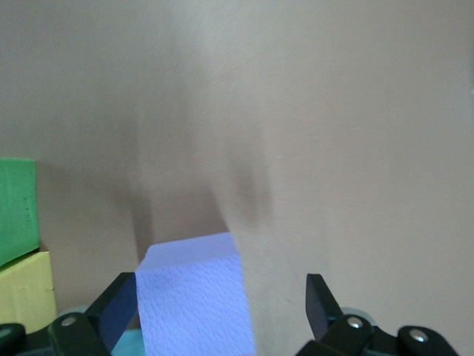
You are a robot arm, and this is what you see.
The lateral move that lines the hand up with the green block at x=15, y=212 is 5.1 inches to the left.
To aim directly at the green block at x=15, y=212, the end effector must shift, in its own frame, up.
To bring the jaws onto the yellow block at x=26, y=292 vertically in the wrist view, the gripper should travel 0.3 inches down.
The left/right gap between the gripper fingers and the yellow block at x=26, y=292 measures 4.8 inches to the left.
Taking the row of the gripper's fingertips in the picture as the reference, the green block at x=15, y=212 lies above it.
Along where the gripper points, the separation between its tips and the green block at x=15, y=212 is 0.7 inches.
